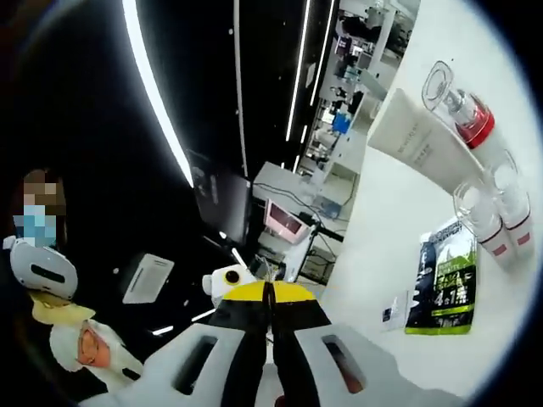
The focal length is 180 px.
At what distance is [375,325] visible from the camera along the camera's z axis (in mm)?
223

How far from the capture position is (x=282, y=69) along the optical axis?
3.394 meters

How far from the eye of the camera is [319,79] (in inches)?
173.14

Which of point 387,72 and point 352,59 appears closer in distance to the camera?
point 387,72

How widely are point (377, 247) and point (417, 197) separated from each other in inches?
6.35

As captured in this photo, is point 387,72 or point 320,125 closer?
point 387,72

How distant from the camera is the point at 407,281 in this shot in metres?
0.209

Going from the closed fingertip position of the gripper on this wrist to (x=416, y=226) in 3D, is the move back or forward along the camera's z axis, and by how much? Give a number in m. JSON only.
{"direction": "forward", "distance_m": 0.123}

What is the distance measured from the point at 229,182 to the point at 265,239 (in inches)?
182.48

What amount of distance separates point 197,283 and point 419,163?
5382 millimetres

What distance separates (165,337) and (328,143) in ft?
21.811

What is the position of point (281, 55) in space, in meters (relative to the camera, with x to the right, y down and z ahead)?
(0.270, -3.348, 3.017)

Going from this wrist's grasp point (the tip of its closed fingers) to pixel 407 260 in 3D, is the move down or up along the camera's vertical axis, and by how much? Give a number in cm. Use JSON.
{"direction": "down", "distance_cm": 4.5}

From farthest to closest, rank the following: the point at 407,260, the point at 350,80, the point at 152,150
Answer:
1. the point at 350,80
2. the point at 152,150
3. the point at 407,260

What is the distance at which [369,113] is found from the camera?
7.098ft

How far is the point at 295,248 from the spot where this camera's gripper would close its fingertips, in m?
0.911

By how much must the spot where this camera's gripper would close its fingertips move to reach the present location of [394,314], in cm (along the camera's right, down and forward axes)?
(18.9, 12.2, 6.8)

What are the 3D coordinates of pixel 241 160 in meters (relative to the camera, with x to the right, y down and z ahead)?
(-0.660, -1.026, 4.137)

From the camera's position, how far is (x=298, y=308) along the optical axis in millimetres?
75

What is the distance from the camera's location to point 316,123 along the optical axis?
5250mm

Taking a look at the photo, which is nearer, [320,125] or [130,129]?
[130,129]

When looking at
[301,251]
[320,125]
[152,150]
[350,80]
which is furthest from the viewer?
[320,125]

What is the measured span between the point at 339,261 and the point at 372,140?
1.885ft

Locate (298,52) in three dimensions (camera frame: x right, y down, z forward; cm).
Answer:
(75.3, -396.0, 338.8)

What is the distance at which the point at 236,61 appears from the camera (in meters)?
2.161

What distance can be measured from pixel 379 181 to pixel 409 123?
526 mm

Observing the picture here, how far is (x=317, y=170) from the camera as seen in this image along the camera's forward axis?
12.734ft
